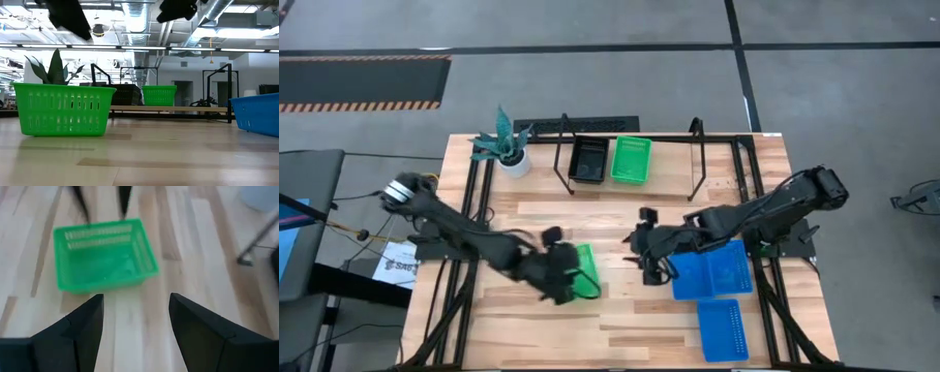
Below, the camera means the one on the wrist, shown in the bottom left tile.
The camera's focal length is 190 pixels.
left or right to line up w/ the green basket at 103,255?
Easy: left.

How far away does the green basket at 103,255 sit from the point where this was shot?
Looks like 36.0 cm.

